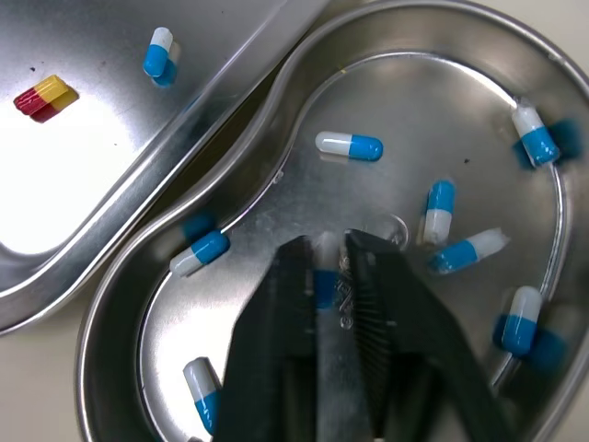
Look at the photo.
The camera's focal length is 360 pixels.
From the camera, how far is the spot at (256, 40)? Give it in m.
That's 0.117 meters.
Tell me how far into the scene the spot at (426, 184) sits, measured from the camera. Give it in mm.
I'd estimate 121 millimeters.
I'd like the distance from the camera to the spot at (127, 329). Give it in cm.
10.9 centimeters.
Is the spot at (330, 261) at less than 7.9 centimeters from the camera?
No
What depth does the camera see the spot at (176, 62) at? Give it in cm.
Depth: 14.0 centimeters.
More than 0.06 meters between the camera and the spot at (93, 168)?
Yes
